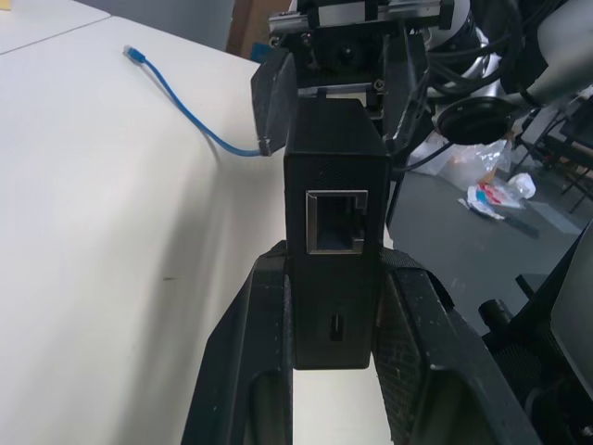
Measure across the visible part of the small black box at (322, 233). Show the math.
True size ≈ 2.1 cm
Edge pixels: (287, 233), (383, 233)
Size in the image = 383 − 287 = 96 px
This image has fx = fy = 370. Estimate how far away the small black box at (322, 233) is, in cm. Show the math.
Distance from the camera = focal length × true size / size in the image = 370 × 2.1 / 96 = 8.1 cm
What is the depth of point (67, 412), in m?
0.142
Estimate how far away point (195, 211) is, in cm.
25.8
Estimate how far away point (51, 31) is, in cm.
41.5
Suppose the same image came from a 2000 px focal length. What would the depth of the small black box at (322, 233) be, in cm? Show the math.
Distance from the camera = focal length × true size / size in the image = 2000 × 2.1 / 96 = 43.8 cm
